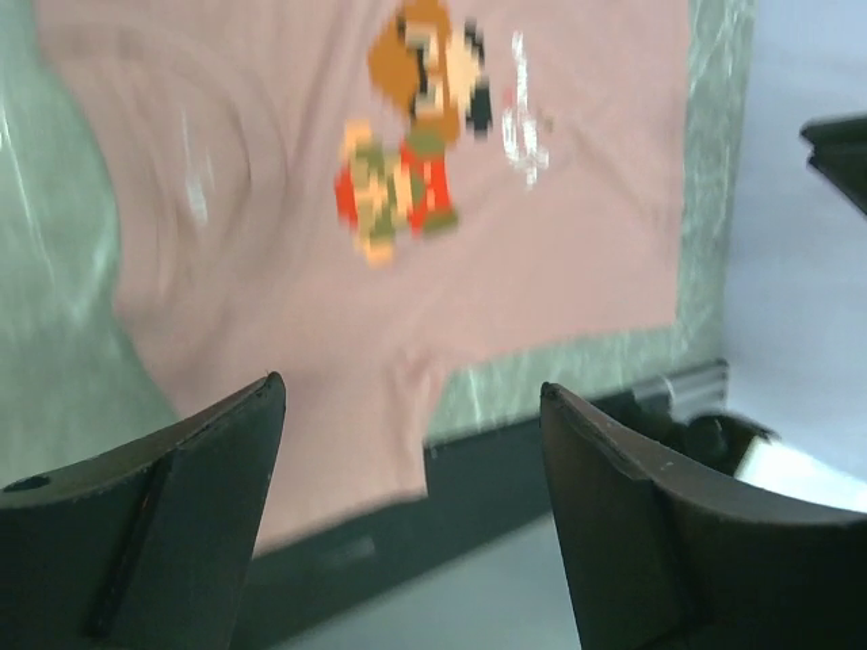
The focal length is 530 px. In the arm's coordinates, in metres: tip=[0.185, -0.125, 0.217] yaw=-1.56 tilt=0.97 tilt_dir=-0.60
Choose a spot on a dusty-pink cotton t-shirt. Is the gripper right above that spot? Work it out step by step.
Dusty-pink cotton t-shirt: at (377, 195)
Going straight down, the gripper lands at: (196, 319)
Gap right in the picture ≈ 0.124 m
Gap up in the picture ≈ 0.080 m
Picture right, in the arm's axes = (cos(yaw), sin(yaw)) = (cos(-1.56), sin(-1.56)) = (0.011, -1.000)
Picture up, in the arm's axes = (-sin(yaw), cos(yaw)) = (1.000, 0.011)
Move = gap right * picture right + gap up * picture up = 0.124 * (0.011, -1.000) + 0.080 * (1.000, 0.011) = (0.081, -0.123) m
Goal = tip + move = (0.185, -0.125) + (0.081, -0.123) = (0.266, -0.248) m
Length of the move = sqrt(0.081^2 + (-0.123)^2) = 0.147 m
Lined up (within 0.02 m)? 0.147 >= 0.02, so no
